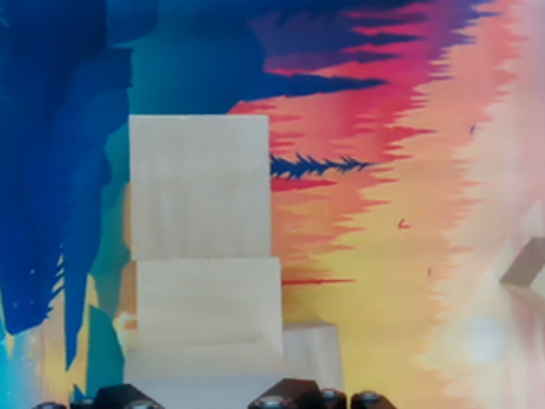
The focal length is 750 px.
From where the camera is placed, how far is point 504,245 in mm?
394

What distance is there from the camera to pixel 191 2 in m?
0.368

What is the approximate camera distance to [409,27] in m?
0.389

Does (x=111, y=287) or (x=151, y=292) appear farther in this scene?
(x=111, y=287)

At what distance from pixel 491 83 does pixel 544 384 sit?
15.6 cm

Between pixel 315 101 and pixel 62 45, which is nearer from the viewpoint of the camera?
pixel 62 45

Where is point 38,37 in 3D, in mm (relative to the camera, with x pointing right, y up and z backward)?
(-113, 81, -354)

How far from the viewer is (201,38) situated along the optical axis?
14.51 inches

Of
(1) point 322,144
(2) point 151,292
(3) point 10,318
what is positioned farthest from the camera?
(1) point 322,144

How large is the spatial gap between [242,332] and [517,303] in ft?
0.528

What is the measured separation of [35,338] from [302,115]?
17.0cm

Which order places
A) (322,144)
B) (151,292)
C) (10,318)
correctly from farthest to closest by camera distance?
(322,144) → (10,318) → (151,292)

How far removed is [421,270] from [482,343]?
0.049m

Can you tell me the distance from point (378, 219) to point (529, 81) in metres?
0.107

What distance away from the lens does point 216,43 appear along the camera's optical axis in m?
0.370

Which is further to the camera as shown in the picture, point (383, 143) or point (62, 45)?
point (383, 143)

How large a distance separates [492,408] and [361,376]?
7.0cm

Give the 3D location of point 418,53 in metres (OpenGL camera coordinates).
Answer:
(0.074, 0.077, -0.389)

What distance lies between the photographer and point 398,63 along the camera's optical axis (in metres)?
0.387

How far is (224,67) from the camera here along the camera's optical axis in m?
0.370

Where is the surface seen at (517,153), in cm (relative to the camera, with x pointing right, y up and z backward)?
(12.5, 2.6, -39.7)

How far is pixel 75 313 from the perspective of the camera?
0.353 metres

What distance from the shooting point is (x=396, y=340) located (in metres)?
0.382
